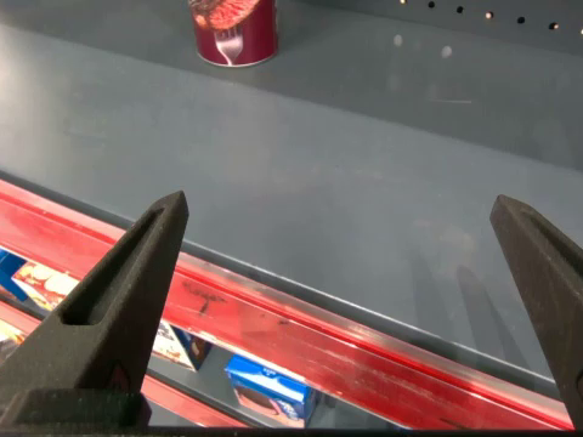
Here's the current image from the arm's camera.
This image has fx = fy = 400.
closer to viewer the red edge strip at <329, 341> vs the spot at pixel <287, 413>: red edge strip at <329, 341>
range the red edge strip at <329, 341> to the spot at pixel <39, 298> (centimetres): 57
the spot at pixel <384, 298> → the spot at pixel <578, 401> length (centimetres): 9
line length the spot at pixel <150, 52> to the spot at pixel <287, 413> (centimetres): 40
3D dist the spot at pixel <236, 146> to the spot at pixel <250, 211> (centimetres): 5
the spot at pixel <578, 401> depth (centimetres): 8
the spot at pixel <236, 146> camera range (centimetres): 24
